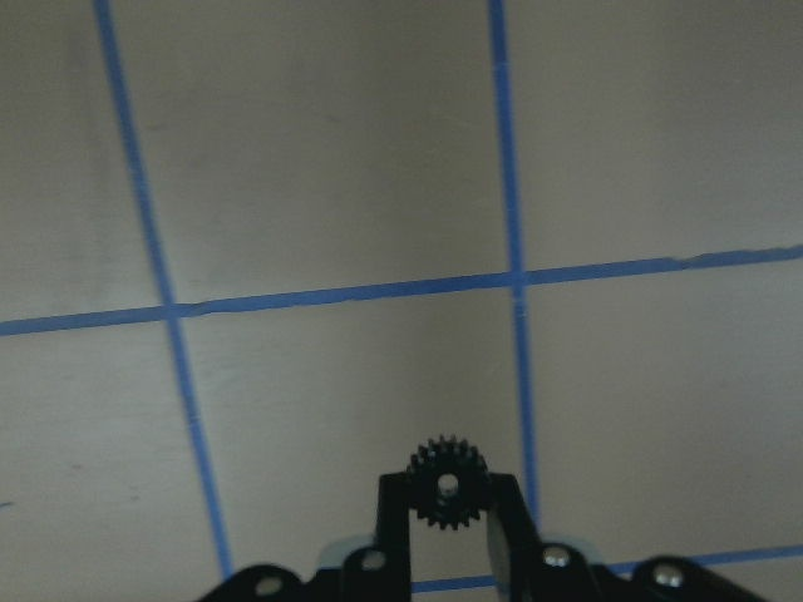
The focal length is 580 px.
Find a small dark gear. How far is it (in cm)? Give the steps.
Pixel: (449, 482)
Opposite edges: (444, 437), (454, 528)
Span in pixels = sqrt((454 - 444)^2 + (528 - 437)^2) = 92 px
Physical span: about 2.3 cm
Distance from the camera = focal length * physical span / span in pixels = 580 * 2.3 / 92 = 14.5 cm
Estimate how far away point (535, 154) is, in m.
0.375
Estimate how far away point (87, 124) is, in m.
0.367
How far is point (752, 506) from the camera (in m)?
0.442
